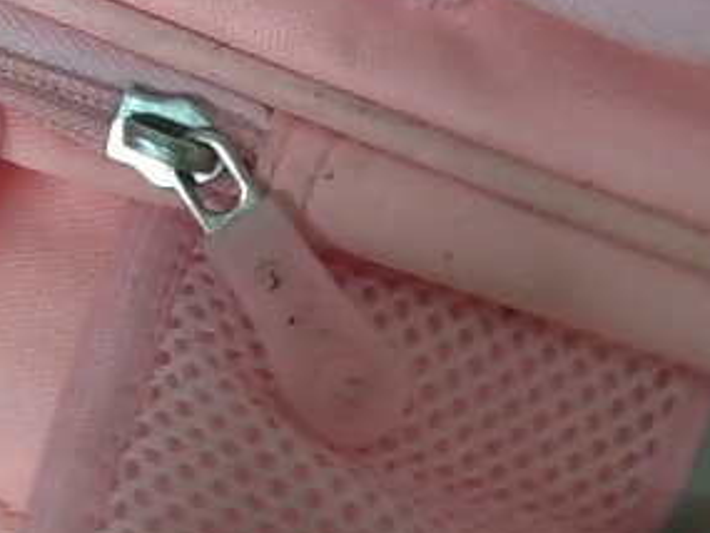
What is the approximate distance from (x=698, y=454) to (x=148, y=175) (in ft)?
0.250

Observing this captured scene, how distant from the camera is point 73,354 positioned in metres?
0.114

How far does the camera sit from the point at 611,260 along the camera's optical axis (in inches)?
4.54

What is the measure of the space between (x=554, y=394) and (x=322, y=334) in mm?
31

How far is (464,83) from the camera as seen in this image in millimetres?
112

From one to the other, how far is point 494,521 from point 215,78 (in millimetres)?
61

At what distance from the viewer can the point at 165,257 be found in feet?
0.374

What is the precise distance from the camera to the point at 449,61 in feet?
0.368

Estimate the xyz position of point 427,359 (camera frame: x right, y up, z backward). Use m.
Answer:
(0.008, -0.011, -0.116)

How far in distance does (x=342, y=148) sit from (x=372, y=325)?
2.0 cm

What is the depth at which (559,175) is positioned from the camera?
113 millimetres

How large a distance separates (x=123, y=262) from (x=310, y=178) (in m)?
0.025

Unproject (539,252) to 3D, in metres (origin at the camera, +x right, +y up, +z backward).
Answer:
(0.021, 0.001, -0.115)

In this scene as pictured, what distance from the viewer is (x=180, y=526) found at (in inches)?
4.24

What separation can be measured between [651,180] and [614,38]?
1.6 cm

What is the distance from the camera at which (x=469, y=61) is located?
0.369ft

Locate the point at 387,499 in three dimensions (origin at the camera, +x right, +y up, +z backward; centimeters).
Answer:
(0.4, -2.7, -11.2)

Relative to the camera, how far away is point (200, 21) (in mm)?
109
